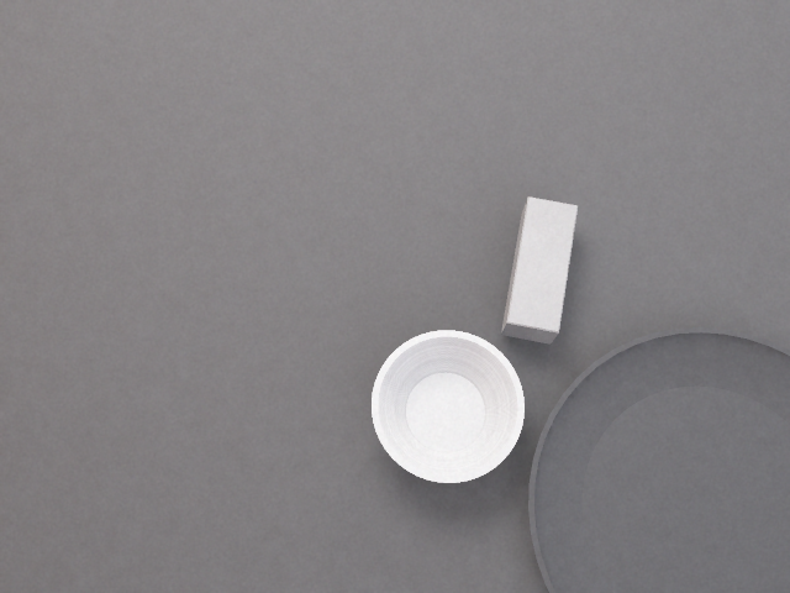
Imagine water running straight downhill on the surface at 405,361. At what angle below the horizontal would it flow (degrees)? 60
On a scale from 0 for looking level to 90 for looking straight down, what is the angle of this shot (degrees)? 74
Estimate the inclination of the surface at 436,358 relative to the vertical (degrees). 30
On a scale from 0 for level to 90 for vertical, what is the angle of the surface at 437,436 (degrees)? 0
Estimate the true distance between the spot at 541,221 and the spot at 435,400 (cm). 12
